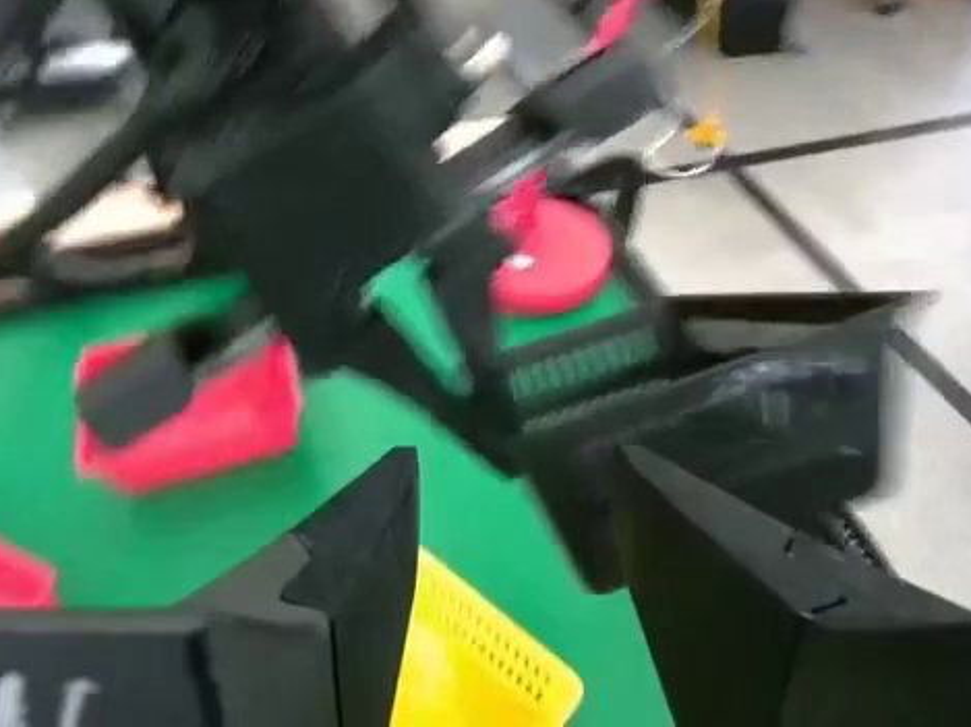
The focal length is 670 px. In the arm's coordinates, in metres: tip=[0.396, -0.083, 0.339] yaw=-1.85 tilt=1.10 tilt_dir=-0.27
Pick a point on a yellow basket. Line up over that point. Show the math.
Yellow basket: pixel (485, 678)
Spot straight below the gripper: below the image
Error right in the image ≈ 0.005 m
Error up in the image ≈ 0.062 m
Image right, in the arm's axes = (cos(yaw), sin(yaw)) = (cos(-1.85), sin(-1.85)) = (-0.276, -0.961)
Image up, in the arm's axes = (-sin(yaw), cos(yaw)) = (0.961, -0.276)
Move = error right * image right + error up * image up = 0.005 * (-0.276, -0.961) + 0.062 * (0.961, -0.276) = (0.058, -0.022) m
Target = tip + move = (0.396, -0.083) + (0.058, -0.022) = (0.454, -0.105) m
Distance to move = sqrt(0.058^2 + (-0.022)^2) = 0.062 m
Lined up before the move (within 0.02 m)? 0.062 >= 0.02, so no
